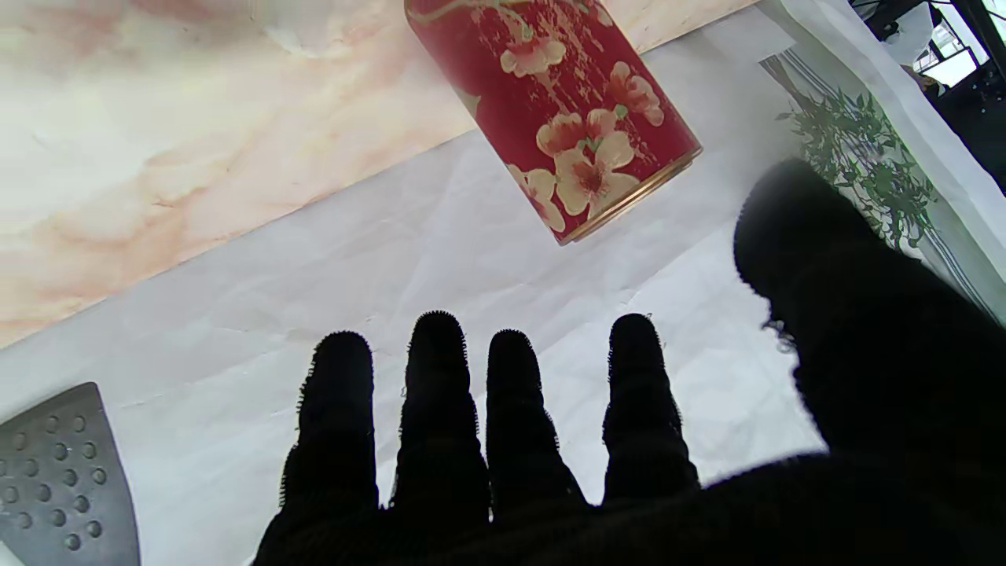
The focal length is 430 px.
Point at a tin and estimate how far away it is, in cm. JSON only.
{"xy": [567, 119], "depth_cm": 21.0}
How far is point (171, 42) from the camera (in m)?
0.19
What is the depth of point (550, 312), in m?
0.43
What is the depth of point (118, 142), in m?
0.21
